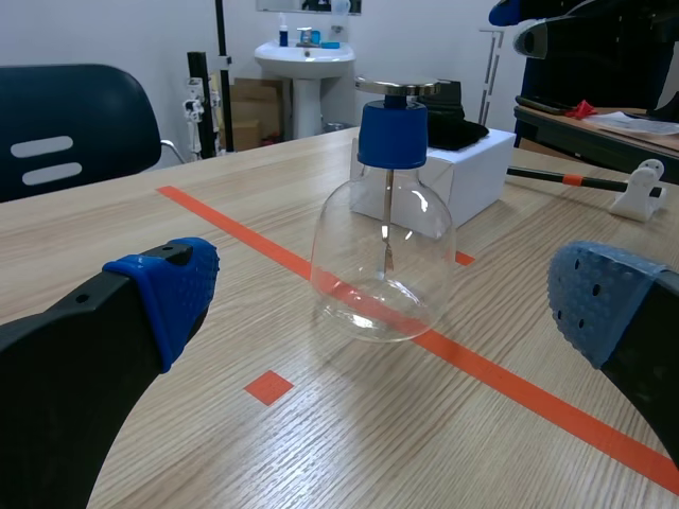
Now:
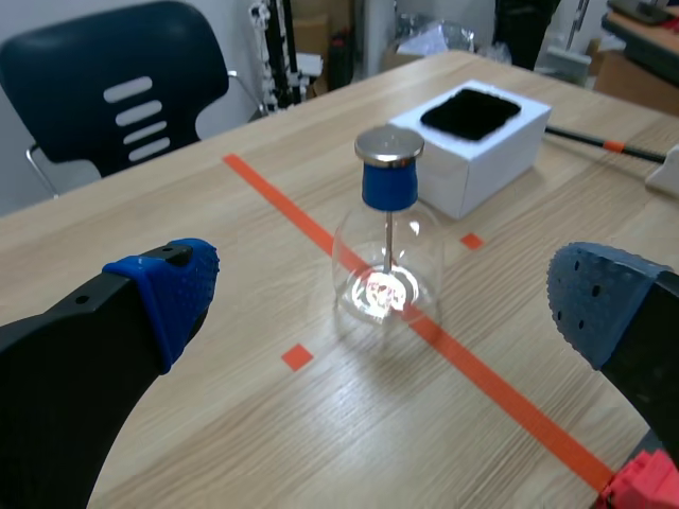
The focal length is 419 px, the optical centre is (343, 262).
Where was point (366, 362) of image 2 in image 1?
[367, 388]
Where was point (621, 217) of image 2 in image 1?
[601, 237]
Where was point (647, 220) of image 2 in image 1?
[626, 239]
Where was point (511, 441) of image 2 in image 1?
[596, 472]
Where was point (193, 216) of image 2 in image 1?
[116, 239]
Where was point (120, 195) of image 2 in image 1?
[15, 220]
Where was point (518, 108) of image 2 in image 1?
[486, 131]
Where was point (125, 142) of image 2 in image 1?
hidden
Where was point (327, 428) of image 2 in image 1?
[328, 483]
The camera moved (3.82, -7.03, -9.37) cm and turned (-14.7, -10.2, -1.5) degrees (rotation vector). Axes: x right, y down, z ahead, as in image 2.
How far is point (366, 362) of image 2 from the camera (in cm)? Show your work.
Same point in image 1: (367, 388)
Lens distortion: small
With the camera's turn undone = (367, 388) rotated by (14.7, 10.2, 1.5) degrees = (439, 280)
Disparity in y = 280 - 362 = -82 px
Pixels from centre = 280 - 262 = 18 px
Depth = (focal length × move down - pixels from centre × move ahead) / disparity = (419 × (-7.03) - 18 × (-9.37)) / (-82) = (-2945.57 - (-168.66)) / (-82) = -2776.91 / (-82) = 33.9 cm
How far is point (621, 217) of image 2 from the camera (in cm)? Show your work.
Same point in image 1: (601, 237)
Lens distortion: small
With the camera's turn undone = (601, 237) rotated by (14.7, 10.2, 1.5) degrees = (739, 122)
Disparity in x = 739 - 621 = 118 px
Pixels from centre = 739 - 343 = 396 px
Depth = (focal length × move right - pixels from centre × move ahead) / disparity = (419 × 3.82 - 396 × (-9.37)) / 118 = (1600.58 - (-3710.52)) / 118 = 5311.1 / 118 = 45.0 cm
